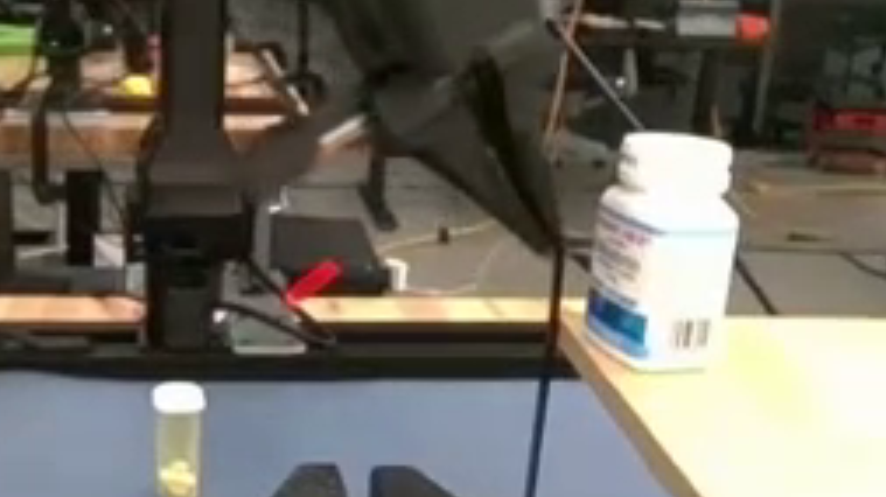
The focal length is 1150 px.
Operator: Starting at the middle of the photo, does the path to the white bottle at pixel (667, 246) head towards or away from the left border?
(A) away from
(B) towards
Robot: (A)
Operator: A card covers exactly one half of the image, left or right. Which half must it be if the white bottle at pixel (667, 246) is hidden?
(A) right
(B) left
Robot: (A)
